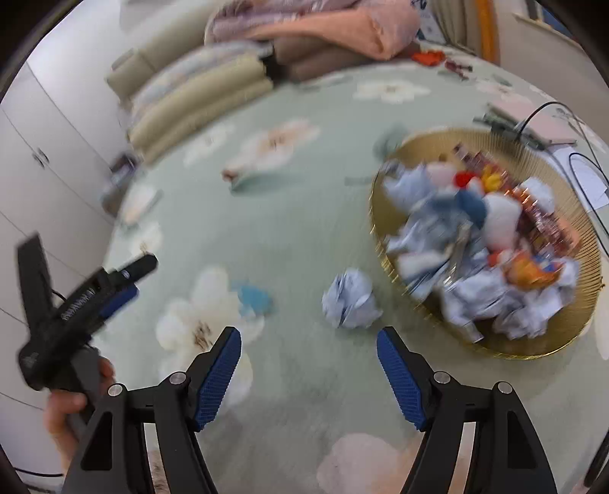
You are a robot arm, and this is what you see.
Looking at this photo, is the floral bedspread near <297, 235> or the crumpled paper ball near <350, 304> farther from where the picture was taken? Answer: the floral bedspread
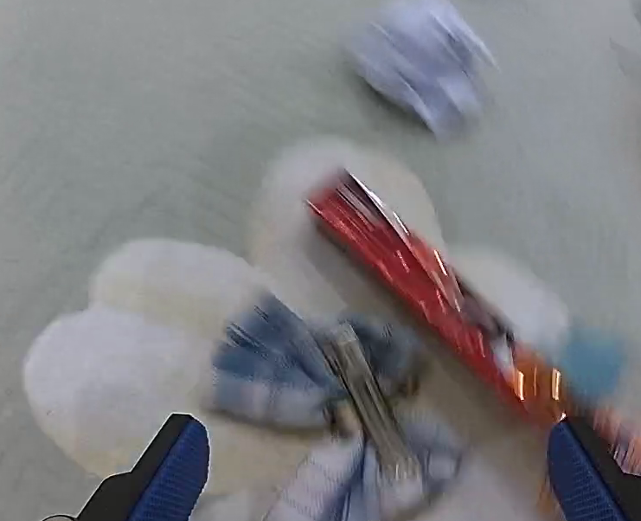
Looking at this photo, is point <445, 158> or the blue-and-white wrapper near <328, 396> farther from where the picture was taken? Answer: point <445, 158>
